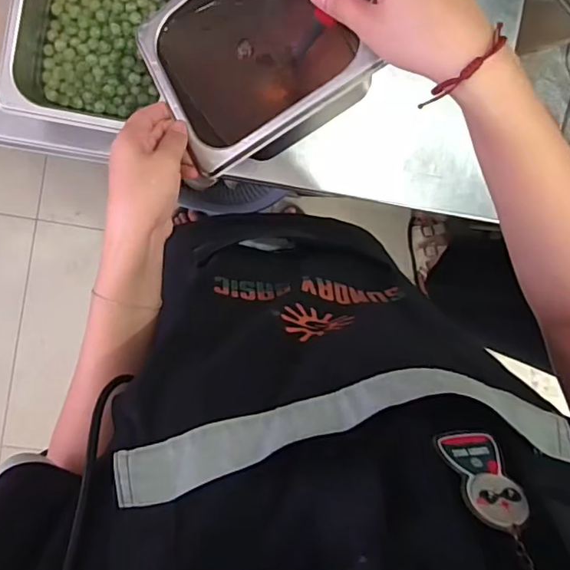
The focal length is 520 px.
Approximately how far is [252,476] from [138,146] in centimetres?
24.3

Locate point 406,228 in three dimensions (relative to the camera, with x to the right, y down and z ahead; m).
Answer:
(0.330, -0.164, 1.470)

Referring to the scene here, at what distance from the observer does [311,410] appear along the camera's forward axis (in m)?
0.267

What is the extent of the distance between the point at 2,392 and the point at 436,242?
3.998 ft

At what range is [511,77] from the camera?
295 millimetres

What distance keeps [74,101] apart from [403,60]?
1.105 ft

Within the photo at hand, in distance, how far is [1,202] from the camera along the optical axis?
1267 millimetres

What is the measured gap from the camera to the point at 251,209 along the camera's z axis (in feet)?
3.496

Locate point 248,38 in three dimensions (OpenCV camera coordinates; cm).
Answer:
(-3.2, -21.6, 43.1)

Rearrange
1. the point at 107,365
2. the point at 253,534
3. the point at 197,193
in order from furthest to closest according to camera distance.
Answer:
the point at 197,193 > the point at 107,365 > the point at 253,534

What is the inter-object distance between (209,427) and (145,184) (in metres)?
0.177

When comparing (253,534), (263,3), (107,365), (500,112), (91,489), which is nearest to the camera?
(253,534)

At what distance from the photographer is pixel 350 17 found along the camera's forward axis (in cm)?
32.2

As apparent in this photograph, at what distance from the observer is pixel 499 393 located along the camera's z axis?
0.272m

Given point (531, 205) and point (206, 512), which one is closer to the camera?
point (206, 512)

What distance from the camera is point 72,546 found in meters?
0.237

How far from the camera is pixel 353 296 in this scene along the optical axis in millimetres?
442

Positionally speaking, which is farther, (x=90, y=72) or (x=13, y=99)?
(x=90, y=72)

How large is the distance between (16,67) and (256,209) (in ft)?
2.189

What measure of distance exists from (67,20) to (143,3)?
7.9cm

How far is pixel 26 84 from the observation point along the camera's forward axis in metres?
0.452

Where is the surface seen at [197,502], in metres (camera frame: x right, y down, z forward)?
(-0.040, 0.094, 0.240)
